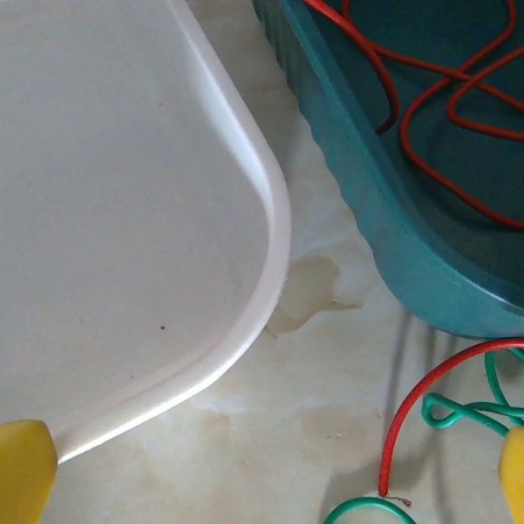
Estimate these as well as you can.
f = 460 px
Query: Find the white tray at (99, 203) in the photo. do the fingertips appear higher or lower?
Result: lower
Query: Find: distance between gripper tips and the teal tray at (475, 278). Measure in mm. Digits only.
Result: 62
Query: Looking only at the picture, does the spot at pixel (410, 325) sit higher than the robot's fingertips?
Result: yes
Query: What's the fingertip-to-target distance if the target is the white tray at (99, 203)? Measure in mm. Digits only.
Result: 138
